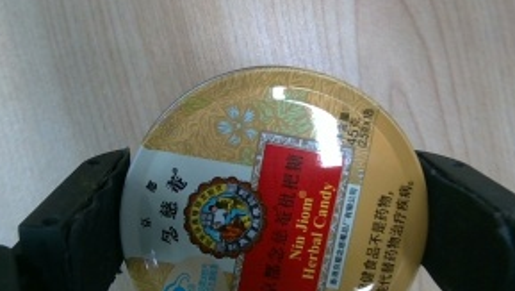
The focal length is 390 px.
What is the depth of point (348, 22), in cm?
11.7
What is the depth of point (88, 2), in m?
0.114
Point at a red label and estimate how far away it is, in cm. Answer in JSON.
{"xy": [280, 270], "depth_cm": 8.3}
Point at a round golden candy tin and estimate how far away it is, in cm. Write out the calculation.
Location: (275, 191)
Edges: (122, 214), (425, 214)
Size in the image = 425 - 122 = 303 px
Real size ≈ 6.5 cm
Distance = focal length * real size / size in the image = 390 * 6.5 / 303 = 8.4 cm
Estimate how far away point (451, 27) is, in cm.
11.8
